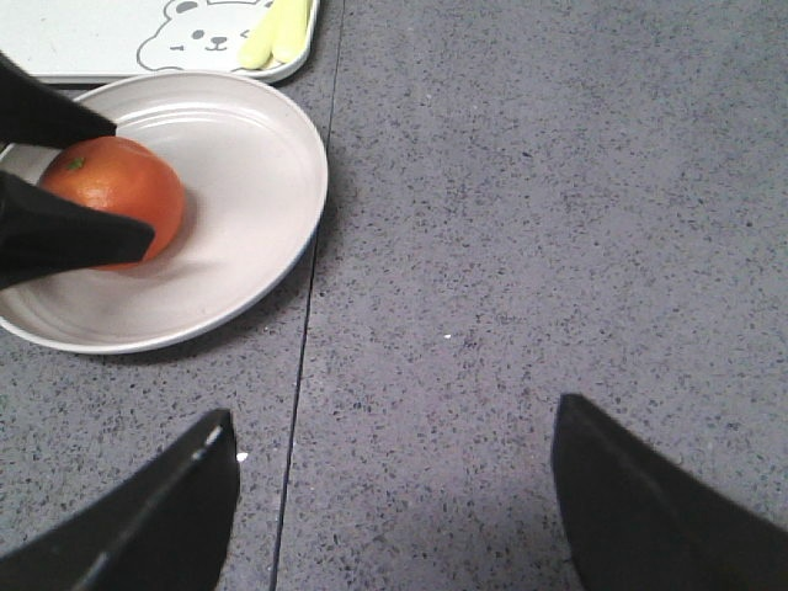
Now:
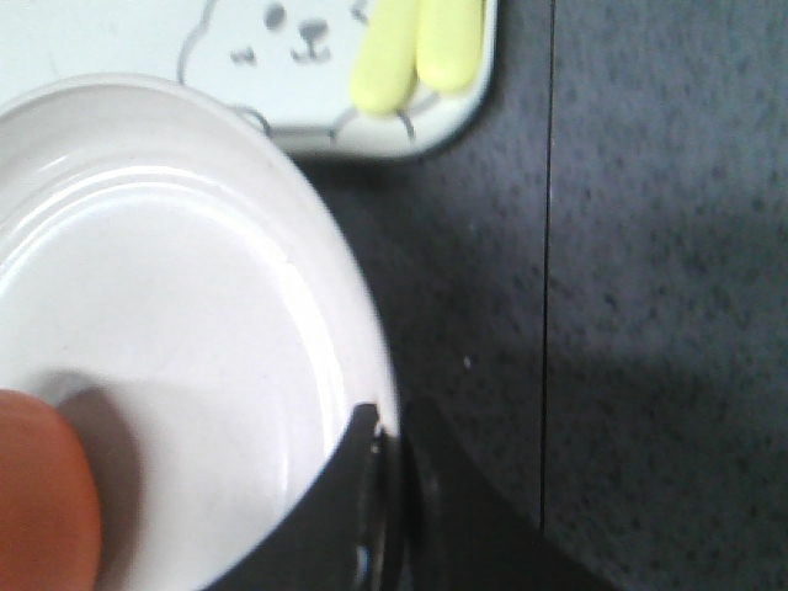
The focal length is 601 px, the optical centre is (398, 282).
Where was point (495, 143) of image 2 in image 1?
[309, 84]
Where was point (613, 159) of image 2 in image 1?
[362, 91]
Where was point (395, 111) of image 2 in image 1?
[259, 69]
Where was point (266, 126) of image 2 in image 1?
[187, 73]
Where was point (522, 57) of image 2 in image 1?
[325, 54]
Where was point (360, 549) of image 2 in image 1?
on the gripper
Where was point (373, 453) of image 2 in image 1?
on the gripper
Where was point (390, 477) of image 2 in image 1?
on the gripper
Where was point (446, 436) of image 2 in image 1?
on the gripper
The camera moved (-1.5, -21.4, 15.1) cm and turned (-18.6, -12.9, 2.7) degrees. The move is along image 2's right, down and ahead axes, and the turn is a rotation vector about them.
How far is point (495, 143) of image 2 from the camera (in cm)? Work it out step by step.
Match in image 1: (309, 84)
Lens distortion: small
Without the rotation = (309, 84) rotated by (18.6, 12.9, -2.7) degrees = (426, -163)
Disparity in y = -163 - 143 = -306 px
Pixels from centre = -163 - 282 = -445 px
Depth = (focal length * move down - pixels from centre * move ahead) / disparity = (601 * (-21.4) - (-445) * 15.1) / (-306) = (-12861.4 - (-6719.5)) / (-306) = -6141.9 / (-306) = 20.1 cm
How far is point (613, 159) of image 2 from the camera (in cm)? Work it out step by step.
Match in image 1: (362, 91)
Lens distortion: small
Without the rotation = (362, 91) rotated by (18.6, 12.9, -2.7) degrees = (489, -164)
Disparity in y = -164 - 159 = -323 px
Pixels from centre = -164 - 282 = -446 px
Depth = (focal length * move down - pixels from centre * move ahead) / disparity = (601 * (-21.4) - (-446) * 15.1) / (-323) = (-12861.4 - (-6734.6)) / (-323) = -6126.8 / (-323) = 19.0 cm
